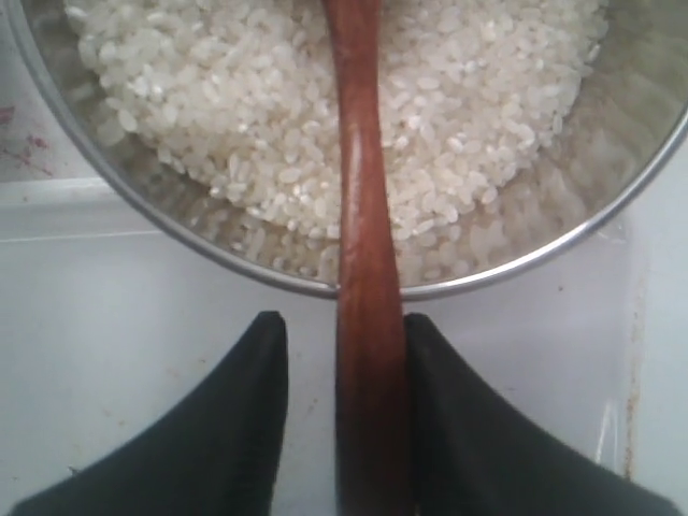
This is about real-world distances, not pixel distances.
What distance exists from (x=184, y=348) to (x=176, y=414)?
90 mm

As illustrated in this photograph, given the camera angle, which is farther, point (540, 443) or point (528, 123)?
point (528, 123)

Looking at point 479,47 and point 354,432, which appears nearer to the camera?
point 354,432

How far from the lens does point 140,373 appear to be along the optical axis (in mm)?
167

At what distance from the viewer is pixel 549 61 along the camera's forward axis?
0.406 feet

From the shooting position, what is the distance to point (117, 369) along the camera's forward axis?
166 millimetres

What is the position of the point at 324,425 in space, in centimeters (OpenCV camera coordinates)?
(-0.6, 6.4, 17.7)

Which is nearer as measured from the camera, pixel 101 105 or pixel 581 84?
pixel 101 105

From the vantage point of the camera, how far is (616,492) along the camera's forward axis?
0.197ft

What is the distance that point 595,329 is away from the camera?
0.184m

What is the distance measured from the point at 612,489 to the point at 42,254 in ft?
0.516

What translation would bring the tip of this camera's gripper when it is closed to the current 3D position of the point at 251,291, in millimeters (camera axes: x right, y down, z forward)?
(-29, -13, 48)

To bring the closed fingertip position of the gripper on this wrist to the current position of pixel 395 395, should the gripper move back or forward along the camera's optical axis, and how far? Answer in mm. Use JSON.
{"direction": "back", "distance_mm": 23}

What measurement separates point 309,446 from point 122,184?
0.118 m

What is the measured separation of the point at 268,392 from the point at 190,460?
2.9 centimetres

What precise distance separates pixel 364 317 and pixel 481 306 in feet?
0.302

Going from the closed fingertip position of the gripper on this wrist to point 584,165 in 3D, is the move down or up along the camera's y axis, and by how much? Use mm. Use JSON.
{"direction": "up", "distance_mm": 46}

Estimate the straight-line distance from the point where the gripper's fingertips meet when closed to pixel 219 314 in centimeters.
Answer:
6.1

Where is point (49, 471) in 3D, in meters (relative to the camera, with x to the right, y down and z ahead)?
(-0.092, 0.075, 0.168)

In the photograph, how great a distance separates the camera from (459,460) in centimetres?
6.8

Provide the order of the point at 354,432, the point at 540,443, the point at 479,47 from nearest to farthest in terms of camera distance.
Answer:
the point at 540,443 → the point at 354,432 → the point at 479,47

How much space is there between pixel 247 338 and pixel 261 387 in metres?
0.018

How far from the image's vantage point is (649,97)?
0.354 feet

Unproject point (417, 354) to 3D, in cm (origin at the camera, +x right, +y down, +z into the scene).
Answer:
(1.4, 2.3, 10.0)

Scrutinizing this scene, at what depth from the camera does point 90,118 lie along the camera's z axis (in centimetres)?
9.6

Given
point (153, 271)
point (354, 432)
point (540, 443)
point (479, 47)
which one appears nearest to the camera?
point (540, 443)

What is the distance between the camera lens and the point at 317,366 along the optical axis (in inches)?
6.84
